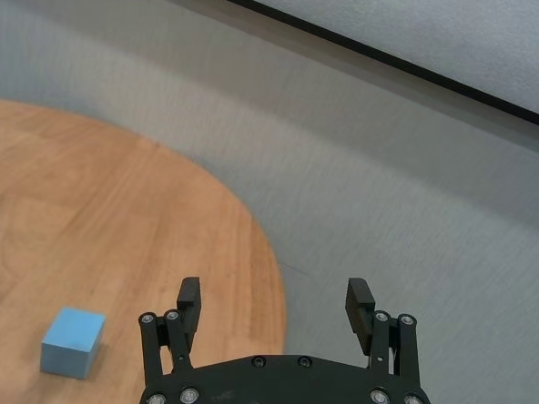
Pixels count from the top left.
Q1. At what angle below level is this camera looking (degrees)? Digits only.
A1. 28

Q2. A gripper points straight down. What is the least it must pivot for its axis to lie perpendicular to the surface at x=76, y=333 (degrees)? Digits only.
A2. 1

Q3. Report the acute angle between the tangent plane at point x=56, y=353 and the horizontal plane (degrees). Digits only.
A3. 88

